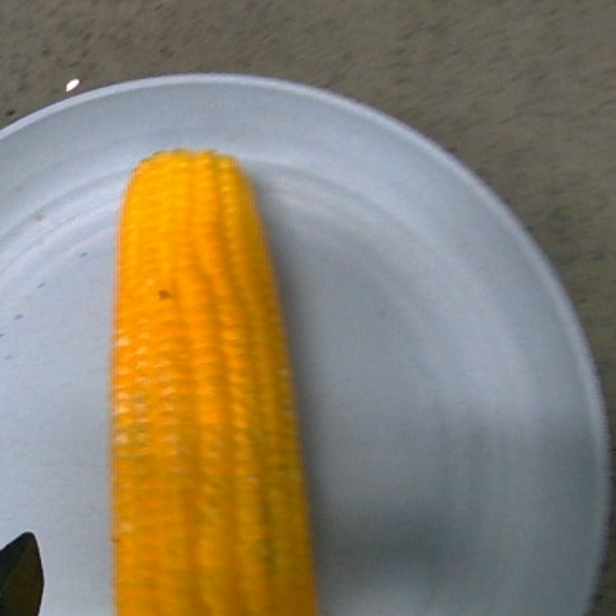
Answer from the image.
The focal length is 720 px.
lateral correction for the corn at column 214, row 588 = left
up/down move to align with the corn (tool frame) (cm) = down by 5.1
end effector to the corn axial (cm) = 4.3
